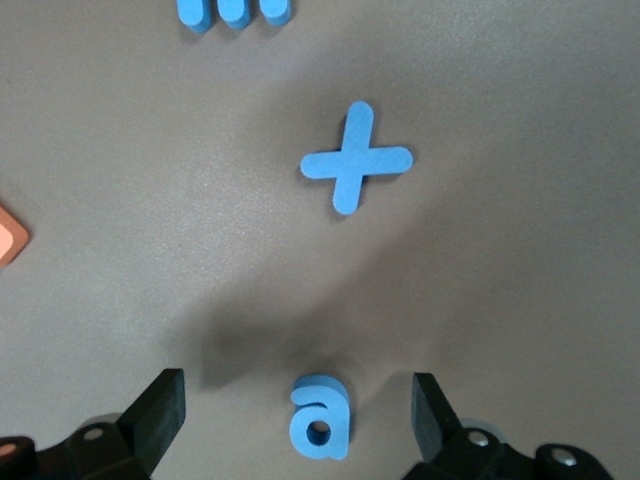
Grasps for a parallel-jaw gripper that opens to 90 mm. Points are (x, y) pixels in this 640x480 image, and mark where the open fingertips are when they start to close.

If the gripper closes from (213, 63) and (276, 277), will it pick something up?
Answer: No

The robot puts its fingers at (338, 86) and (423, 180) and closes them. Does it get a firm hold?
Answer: Yes

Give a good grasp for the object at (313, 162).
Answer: [[339, 39], [369, 265]]

